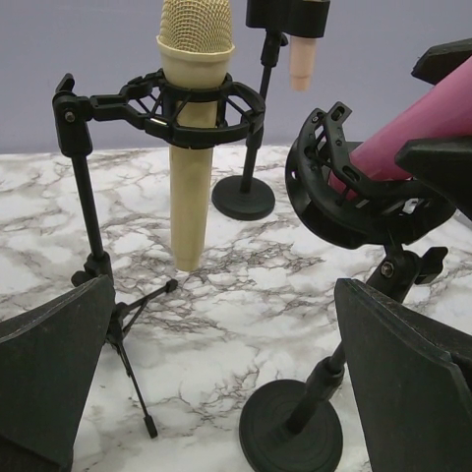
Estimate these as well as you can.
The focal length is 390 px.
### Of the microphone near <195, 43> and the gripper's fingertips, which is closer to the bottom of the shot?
The gripper's fingertips are closer to the bottom edge than the microphone near <195, 43>.

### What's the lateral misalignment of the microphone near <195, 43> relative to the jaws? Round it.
Around 0.02 m to the left.

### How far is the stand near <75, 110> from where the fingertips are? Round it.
About 0.16 m from the stand near <75, 110>.

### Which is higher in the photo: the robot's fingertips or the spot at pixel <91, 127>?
The spot at pixel <91, 127> is higher in the photo.

